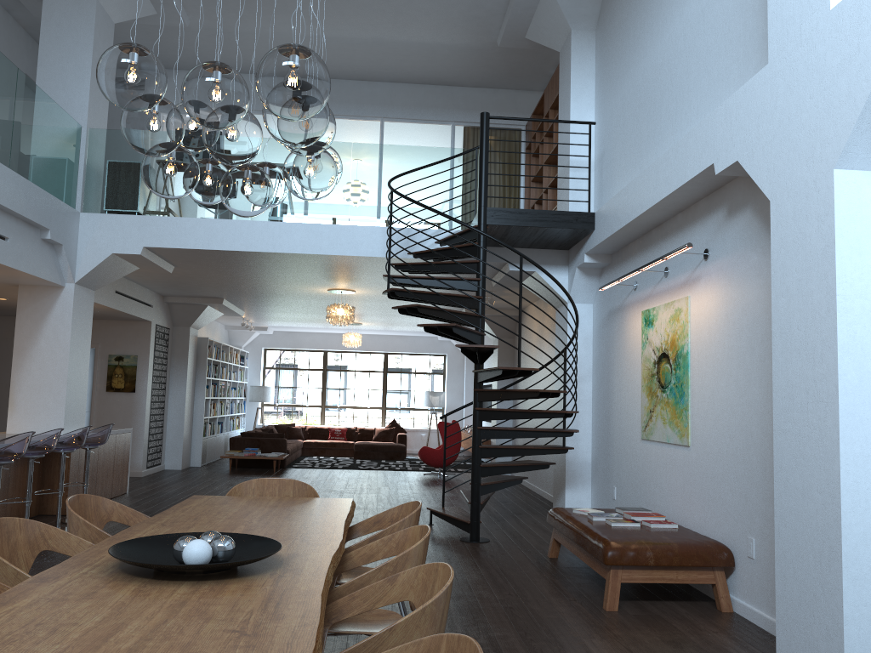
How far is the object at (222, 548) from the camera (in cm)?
269.0
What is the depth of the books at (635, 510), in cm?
644.5
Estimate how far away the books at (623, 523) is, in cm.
580.4
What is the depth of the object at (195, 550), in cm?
261.0
